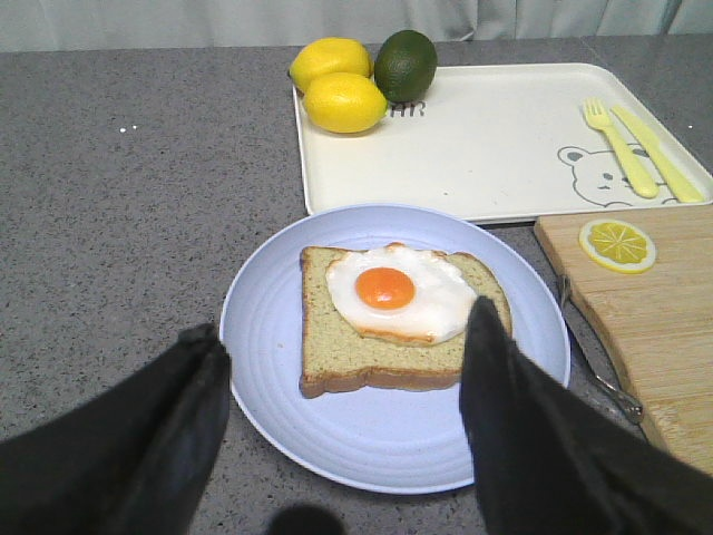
[INFO] the surface at <378, 368> or the surface at <402, 484> farther away: the surface at <378, 368>
[INFO] spatial distance the surface at <402, 484> to the surface at <94, 70>: 0.57 metres
[INFO] spatial distance the surface at <357, 187> to the surface at <211, 32>: 0.33 metres
[INFO] the surface at <357, 187> depth value: 0.50 metres
[INFO] the surface at <211, 32> camera distance: 0.68 metres
[INFO] line length the surface at <408, 124> to the surface at <378, 368>: 0.32 metres
[INFO] the surface at <94, 70> depth (from camera): 0.63 metres
[INFO] sensor-to-surface at <408, 124> distance: 0.58 metres
